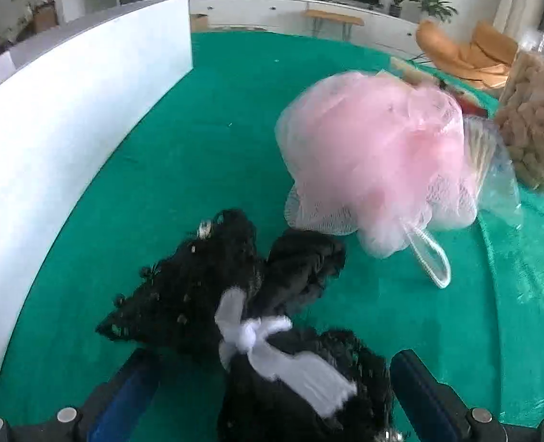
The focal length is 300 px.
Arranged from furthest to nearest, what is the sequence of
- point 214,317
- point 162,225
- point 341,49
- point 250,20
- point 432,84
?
1. point 250,20
2. point 341,49
3. point 432,84
4. point 162,225
5. point 214,317

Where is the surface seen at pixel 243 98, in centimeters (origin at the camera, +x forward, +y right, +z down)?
(25.6, -2.5, -11.4)

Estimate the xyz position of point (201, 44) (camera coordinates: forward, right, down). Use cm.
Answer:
(39.1, -10.6, -27.8)

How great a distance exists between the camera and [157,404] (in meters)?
0.094

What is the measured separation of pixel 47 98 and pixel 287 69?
0.263m

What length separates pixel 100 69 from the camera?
0.519ft

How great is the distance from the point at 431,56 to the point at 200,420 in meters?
2.009

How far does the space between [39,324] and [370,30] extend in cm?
287.9

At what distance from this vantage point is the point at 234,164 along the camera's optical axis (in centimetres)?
19.0

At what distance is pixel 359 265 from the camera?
14.3cm

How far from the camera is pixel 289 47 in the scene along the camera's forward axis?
386mm

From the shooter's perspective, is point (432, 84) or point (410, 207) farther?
point (432, 84)

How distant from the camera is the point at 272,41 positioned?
0.406m

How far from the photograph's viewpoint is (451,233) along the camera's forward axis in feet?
0.536

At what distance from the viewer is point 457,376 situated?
105 millimetres

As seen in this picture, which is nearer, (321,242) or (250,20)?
(321,242)

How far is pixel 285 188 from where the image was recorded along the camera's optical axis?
6.93 inches

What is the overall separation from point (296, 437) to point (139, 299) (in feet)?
0.245

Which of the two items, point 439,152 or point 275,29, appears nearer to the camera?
point 439,152

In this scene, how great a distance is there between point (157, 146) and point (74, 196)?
7.0 centimetres

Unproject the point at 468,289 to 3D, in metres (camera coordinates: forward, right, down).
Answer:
(0.137, 0.111, 0.034)

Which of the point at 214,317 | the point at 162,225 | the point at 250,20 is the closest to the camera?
the point at 214,317

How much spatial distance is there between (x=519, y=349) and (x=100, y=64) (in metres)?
0.315
